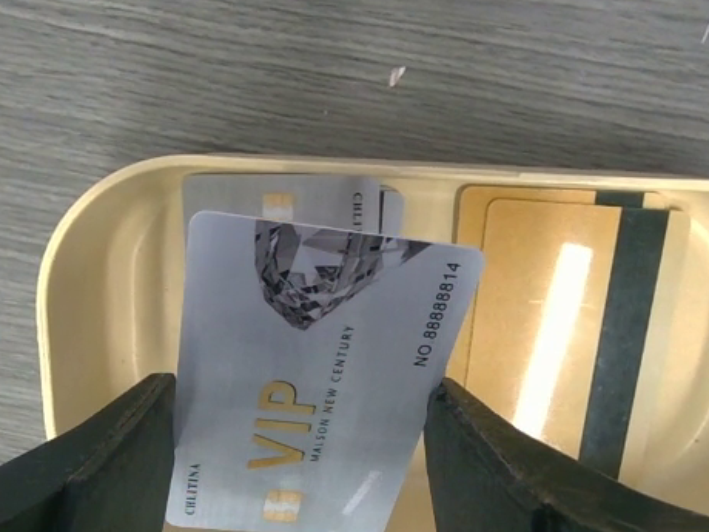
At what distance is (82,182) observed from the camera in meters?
0.189

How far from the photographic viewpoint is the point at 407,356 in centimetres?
13.8

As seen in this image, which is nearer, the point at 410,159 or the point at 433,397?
the point at 433,397

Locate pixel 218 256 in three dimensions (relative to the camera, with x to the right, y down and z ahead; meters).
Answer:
(-0.026, -0.002, 0.125)

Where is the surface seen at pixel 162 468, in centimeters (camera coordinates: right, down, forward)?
(-3.7, 3.9, 12.5)

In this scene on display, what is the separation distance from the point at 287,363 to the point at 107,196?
0.058 metres

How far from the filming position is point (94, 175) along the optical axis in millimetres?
188

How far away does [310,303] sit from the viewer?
131 millimetres

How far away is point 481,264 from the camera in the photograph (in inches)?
5.10

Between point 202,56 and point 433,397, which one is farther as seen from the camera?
point 202,56

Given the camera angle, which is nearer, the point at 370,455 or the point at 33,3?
the point at 370,455

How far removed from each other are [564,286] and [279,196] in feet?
0.270

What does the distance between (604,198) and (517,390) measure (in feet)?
0.192

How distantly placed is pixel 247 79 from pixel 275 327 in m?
0.082

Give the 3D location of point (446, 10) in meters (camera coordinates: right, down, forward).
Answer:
(0.024, -0.067, 0.181)

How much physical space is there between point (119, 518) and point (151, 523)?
0.073ft

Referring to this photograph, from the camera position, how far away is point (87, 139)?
0.612 ft

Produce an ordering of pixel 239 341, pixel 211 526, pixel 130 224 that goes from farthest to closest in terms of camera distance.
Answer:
pixel 130 224
pixel 211 526
pixel 239 341

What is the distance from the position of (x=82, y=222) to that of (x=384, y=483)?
0.094 metres

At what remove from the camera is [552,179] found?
6.43 inches

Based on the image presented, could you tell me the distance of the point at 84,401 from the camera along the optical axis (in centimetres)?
16.9

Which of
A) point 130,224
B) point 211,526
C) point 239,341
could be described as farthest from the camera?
point 130,224

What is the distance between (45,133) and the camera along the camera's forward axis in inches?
7.32
